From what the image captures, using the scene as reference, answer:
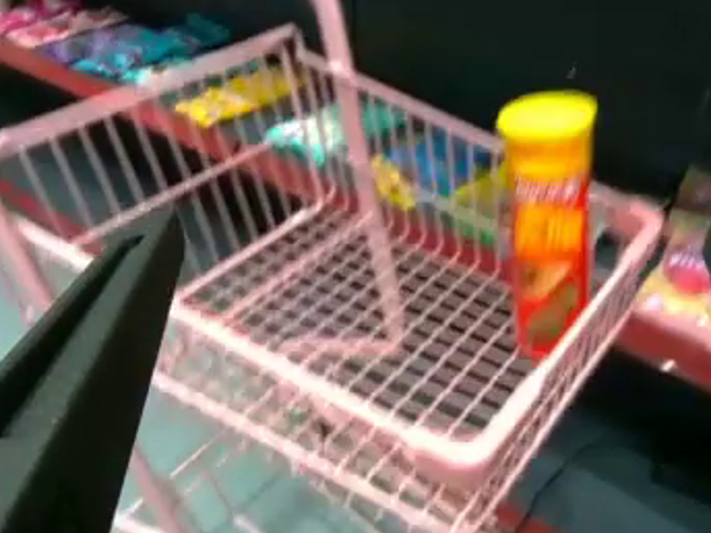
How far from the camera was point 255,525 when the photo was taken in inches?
41.99

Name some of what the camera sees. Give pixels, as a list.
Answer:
- cart basket (356, 327)

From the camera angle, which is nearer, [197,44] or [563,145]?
[563,145]

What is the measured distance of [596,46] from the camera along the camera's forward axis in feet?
3.000

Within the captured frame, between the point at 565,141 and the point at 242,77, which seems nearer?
the point at 565,141

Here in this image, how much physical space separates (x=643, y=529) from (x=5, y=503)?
1069 millimetres

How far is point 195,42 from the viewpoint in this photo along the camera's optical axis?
1334 millimetres

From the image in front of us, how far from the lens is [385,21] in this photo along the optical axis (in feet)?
3.652

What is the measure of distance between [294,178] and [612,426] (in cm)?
65.6

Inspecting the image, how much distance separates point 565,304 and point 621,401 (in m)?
0.692

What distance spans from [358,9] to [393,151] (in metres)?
0.282

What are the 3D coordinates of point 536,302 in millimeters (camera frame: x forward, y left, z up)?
(528, -145, -29)

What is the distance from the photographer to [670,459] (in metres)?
1.037

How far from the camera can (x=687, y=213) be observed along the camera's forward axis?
0.902 m

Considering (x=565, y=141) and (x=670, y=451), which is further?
(x=670, y=451)

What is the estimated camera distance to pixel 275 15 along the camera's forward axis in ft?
4.196

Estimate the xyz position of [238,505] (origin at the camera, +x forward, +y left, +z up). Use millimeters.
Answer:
(1097, 185, -385)

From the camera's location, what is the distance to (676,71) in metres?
0.861
